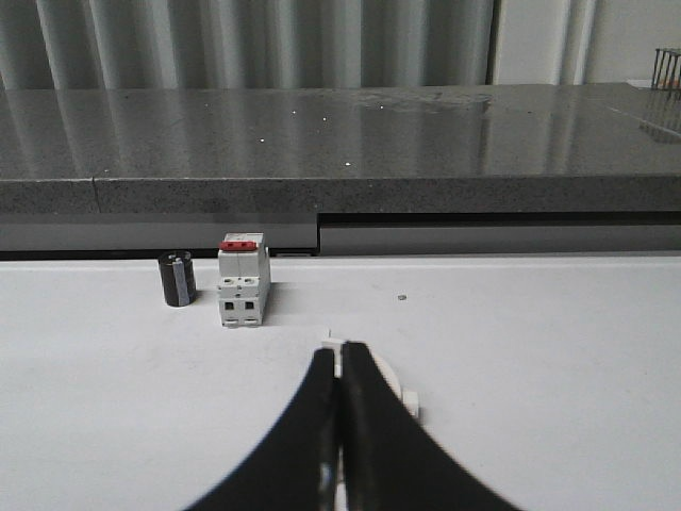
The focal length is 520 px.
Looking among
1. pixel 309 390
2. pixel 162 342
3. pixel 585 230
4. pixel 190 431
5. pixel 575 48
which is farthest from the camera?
pixel 575 48

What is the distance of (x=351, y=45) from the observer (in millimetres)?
1033

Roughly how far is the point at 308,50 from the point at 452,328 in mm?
775

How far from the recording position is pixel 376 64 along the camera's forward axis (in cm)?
106.3

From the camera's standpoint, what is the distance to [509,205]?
1.758 feet

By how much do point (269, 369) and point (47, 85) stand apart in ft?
3.222

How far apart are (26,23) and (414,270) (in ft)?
3.210

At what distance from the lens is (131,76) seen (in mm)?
1087

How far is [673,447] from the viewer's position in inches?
13.14

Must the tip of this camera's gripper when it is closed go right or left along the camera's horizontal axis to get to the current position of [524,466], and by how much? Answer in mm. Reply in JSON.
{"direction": "right", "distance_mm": 112}

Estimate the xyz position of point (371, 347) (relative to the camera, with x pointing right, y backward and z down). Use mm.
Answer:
(29, -436, 87)

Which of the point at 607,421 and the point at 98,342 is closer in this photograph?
the point at 607,421

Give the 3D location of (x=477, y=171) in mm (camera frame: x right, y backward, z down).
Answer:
(144, -539, -73)

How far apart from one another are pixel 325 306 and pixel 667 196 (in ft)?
1.164

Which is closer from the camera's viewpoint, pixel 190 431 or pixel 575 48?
pixel 190 431

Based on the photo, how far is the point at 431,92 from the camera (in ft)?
3.167

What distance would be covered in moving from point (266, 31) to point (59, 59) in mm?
420

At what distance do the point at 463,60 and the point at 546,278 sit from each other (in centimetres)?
63.2

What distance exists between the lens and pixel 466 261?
569 millimetres

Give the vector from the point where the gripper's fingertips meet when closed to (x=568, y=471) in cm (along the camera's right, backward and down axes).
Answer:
(13.7, -20.4, 10.6)

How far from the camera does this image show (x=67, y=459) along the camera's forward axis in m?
0.336

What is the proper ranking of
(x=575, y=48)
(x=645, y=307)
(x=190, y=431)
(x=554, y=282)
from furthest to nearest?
(x=575, y=48) > (x=554, y=282) > (x=645, y=307) > (x=190, y=431)

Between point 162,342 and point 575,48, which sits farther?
point 575,48

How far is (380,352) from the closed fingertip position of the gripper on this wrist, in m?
0.319

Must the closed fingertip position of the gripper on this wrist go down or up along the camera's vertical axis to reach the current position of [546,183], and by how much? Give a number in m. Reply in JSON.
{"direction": "up", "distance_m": 0.091}

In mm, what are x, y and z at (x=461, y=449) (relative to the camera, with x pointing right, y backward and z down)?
(79, -337, 132)

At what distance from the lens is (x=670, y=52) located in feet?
3.066
